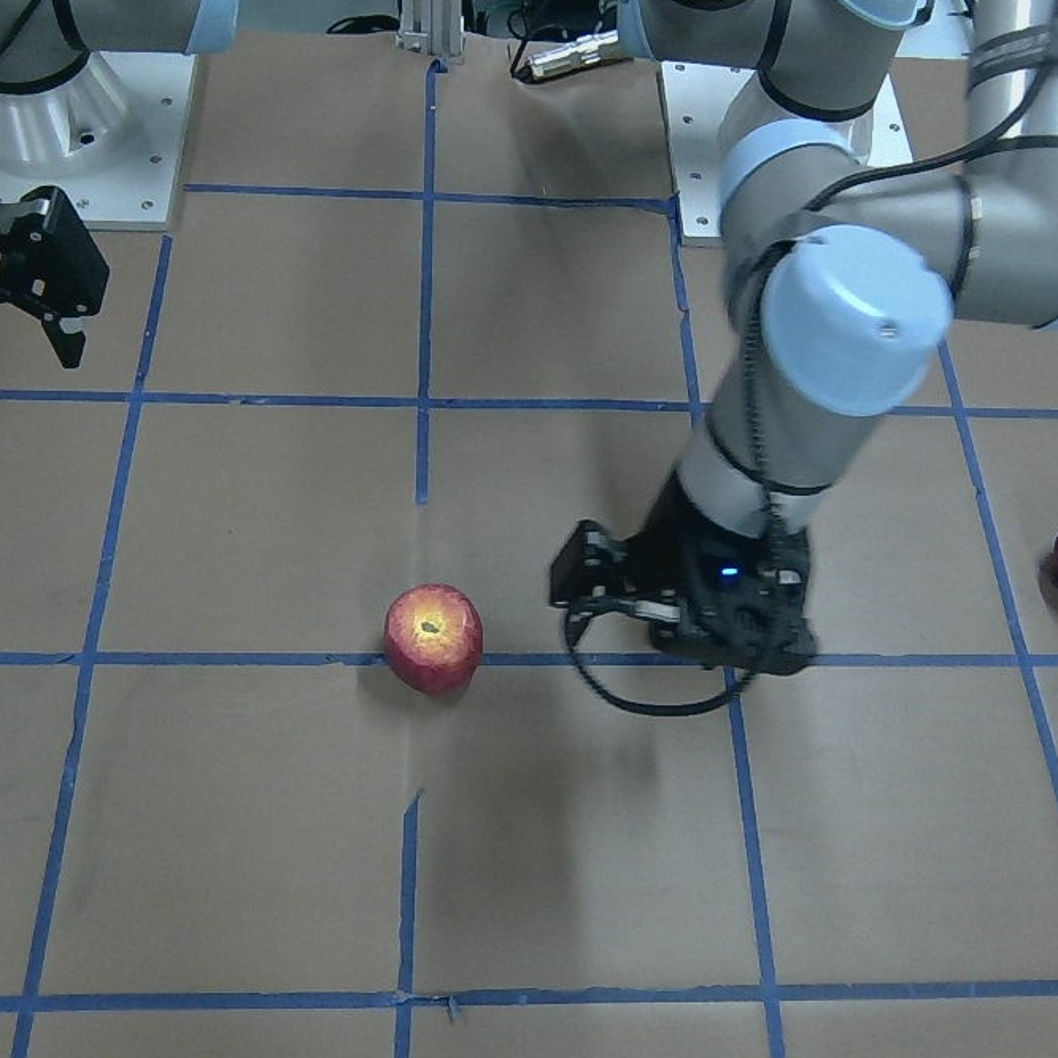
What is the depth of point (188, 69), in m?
1.144
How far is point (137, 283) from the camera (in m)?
1.021
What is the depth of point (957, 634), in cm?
88.2
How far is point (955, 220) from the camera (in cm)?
54.7
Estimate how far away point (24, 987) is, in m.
0.724
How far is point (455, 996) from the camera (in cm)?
73.4
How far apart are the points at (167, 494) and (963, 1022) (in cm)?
70.5
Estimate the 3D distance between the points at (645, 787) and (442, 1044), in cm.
22.3
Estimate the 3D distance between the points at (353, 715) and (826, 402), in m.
0.475
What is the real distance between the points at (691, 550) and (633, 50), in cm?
58.1
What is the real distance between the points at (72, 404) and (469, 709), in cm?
43.6
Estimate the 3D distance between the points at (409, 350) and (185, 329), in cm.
20.3
